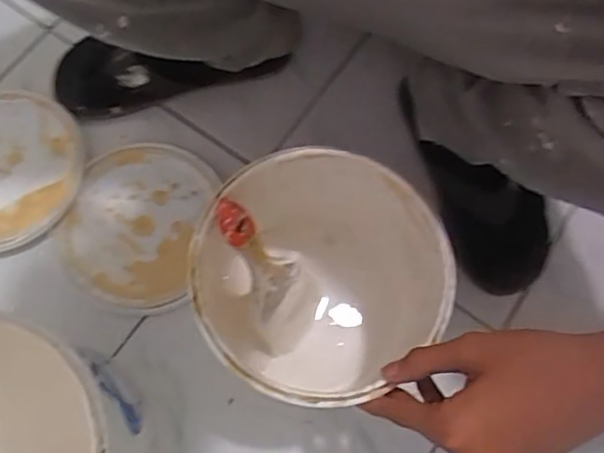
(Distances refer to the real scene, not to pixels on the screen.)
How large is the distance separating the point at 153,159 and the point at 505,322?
0.397 m

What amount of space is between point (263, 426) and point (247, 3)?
1.279ft

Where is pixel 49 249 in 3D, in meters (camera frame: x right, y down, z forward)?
(-0.245, 0.022, 0.554)

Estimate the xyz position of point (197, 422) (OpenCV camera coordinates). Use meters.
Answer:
(-0.098, 0.184, 0.538)

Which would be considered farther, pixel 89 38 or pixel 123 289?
pixel 89 38

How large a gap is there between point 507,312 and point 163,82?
420mm

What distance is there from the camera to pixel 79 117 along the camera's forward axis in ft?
1.940

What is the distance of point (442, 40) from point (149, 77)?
1.013ft

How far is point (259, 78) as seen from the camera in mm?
632

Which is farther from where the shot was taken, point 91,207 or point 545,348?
point 91,207

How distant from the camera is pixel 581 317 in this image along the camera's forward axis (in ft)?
1.859

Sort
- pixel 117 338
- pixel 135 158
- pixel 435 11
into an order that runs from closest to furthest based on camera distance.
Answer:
pixel 435 11
pixel 117 338
pixel 135 158

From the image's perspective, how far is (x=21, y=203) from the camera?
570 millimetres

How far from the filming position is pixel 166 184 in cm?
60.0

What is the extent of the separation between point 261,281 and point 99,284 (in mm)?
186

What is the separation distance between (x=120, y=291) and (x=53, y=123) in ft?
0.650

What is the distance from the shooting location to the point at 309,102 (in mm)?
643

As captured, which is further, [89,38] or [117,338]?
[89,38]

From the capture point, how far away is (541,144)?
445mm

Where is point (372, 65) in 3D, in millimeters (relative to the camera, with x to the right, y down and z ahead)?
(78, -178, 642)

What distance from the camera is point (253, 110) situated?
2.056 ft

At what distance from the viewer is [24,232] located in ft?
1.829

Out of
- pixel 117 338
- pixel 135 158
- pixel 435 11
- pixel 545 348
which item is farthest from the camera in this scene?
pixel 135 158
